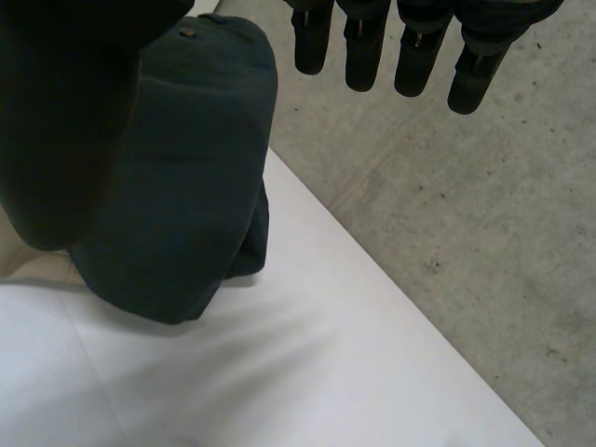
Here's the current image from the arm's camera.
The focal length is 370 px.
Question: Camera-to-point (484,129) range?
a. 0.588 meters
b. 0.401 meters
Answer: a

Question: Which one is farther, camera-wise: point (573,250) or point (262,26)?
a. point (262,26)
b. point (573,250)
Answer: a

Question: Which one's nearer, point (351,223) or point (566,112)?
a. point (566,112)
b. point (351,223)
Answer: a

